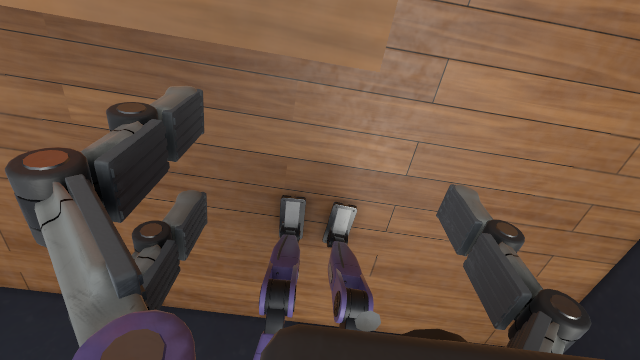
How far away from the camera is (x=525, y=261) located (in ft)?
4.557

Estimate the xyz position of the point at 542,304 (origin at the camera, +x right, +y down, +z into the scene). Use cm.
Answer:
(7.0, 3.9, 9.8)

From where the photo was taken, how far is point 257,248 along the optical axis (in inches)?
54.39

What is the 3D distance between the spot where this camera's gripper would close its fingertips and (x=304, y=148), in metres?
0.973

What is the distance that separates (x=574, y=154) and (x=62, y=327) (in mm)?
2252

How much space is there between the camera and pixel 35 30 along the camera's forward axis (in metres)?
0.931

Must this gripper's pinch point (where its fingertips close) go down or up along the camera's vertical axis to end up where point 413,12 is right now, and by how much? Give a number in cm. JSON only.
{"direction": "up", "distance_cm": 47.8}

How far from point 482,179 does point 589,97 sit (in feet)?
1.323

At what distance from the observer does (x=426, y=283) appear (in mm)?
1478

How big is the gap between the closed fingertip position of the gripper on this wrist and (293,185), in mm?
1054

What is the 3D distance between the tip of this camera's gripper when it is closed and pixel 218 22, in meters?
0.138

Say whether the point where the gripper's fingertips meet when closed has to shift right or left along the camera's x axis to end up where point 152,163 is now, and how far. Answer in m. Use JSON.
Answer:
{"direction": "left", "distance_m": 0.057}

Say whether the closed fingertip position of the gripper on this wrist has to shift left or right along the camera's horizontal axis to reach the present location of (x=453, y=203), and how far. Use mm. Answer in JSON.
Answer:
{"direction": "right", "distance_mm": 61}

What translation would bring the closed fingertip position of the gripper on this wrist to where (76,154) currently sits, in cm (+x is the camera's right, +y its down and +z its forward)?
(-6.4, -0.9, -7.7)

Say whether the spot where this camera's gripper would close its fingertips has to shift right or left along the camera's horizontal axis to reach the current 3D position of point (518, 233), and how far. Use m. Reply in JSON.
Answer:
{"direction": "right", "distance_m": 0.077}

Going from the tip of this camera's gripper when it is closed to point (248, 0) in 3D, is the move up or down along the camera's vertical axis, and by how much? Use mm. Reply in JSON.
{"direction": "up", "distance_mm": 117}

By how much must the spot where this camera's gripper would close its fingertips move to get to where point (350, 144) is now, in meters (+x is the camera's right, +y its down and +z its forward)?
(0.104, -0.129, 0.952)

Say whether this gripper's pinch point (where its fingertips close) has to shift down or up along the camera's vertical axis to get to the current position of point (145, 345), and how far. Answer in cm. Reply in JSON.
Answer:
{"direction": "down", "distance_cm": 1.9}

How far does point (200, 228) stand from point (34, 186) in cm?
9.6

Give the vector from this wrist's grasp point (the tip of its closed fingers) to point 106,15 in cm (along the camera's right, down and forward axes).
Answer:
(-14.4, -11.1, 5.1)
